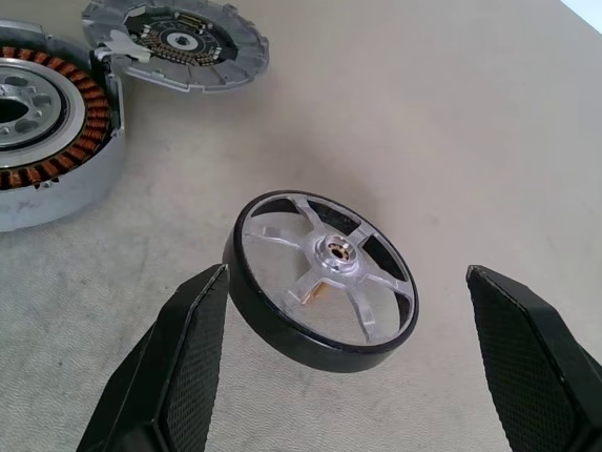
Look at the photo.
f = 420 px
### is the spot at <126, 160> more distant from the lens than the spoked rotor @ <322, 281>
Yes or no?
Yes.

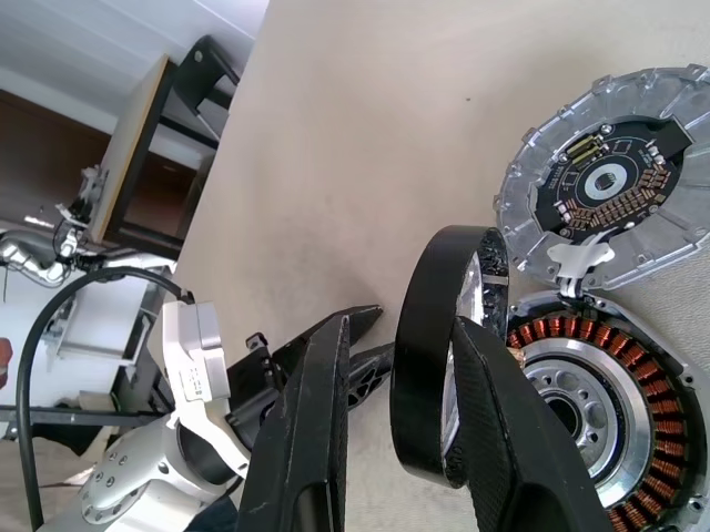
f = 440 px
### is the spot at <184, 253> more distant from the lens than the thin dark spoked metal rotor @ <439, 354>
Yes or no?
Yes.

